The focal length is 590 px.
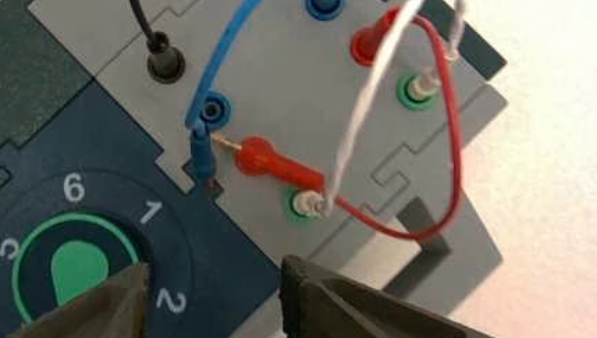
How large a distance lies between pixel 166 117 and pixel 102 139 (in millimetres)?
24

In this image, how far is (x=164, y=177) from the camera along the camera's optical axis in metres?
0.20

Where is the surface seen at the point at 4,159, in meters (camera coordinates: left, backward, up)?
(0.104, -0.196, 0.004)

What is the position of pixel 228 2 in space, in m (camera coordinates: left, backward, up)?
(0.026, -0.214, 0.060)

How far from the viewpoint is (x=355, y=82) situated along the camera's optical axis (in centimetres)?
21.8

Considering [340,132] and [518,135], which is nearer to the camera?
[340,132]

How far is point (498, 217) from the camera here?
31.1cm

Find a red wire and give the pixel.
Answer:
[457, 141]

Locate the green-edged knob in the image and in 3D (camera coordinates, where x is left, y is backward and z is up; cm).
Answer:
(80, 267), at (6.8, -17.7, -3.1)

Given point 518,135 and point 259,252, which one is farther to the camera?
point 518,135

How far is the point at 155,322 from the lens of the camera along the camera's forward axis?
0.20 metres

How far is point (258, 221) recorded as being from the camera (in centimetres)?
20.7

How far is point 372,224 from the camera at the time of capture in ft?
0.68

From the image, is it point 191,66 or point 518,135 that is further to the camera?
point 518,135

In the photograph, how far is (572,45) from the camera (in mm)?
319

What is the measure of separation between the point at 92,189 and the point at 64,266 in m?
0.03

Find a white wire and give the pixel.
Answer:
(365, 109)

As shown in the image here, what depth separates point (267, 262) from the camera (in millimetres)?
206

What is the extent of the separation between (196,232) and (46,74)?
79mm

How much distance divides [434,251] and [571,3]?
0.17 m
